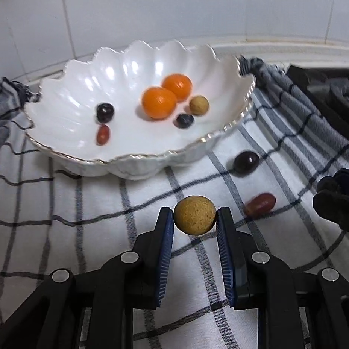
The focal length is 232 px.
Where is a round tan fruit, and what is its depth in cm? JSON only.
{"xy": [195, 215], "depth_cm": 11.4}
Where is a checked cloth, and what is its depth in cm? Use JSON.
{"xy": [100, 241], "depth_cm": 18.9}
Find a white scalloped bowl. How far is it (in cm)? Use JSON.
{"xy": [77, 91], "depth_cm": 30.7}
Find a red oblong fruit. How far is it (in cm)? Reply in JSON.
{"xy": [260, 204], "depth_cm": 20.6}
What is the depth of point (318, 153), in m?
0.255
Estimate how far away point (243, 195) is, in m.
0.228
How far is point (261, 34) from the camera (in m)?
0.440
